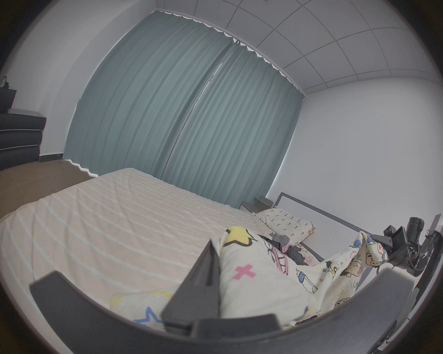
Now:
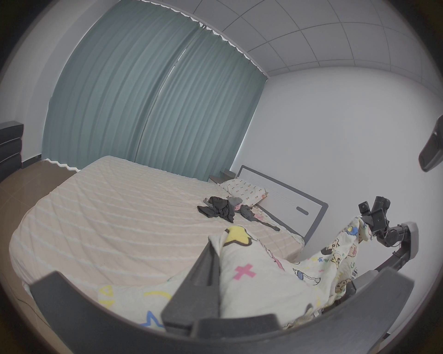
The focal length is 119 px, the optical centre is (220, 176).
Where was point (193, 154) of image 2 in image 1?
[226, 177]
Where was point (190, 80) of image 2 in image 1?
[227, 96]
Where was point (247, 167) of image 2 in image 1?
[287, 195]
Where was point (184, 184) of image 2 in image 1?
[216, 212]
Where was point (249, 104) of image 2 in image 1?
[287, 124]
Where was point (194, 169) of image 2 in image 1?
[227, 195]
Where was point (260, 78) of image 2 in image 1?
[297, 97]
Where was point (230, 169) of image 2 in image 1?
[266, 196]
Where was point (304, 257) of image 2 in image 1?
hidden
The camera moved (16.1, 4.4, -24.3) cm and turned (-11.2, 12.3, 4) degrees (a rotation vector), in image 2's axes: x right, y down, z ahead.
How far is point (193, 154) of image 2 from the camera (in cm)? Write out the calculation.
Match in image 1: (226, 177)
Lens distortion: small
With the camera's turn undone = (226, 177) rotated by (11.2, -12.3, -4) degrees = (199, 154)
Parallax in x = 199 - 193 = 6 px, too small to triangulate
Depth ≈ 191.4 cm
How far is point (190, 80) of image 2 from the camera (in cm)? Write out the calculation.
Match in image 1: (227, 96)
Lens distortion: too large to triangulate
Depth ≈ 146.1 cm
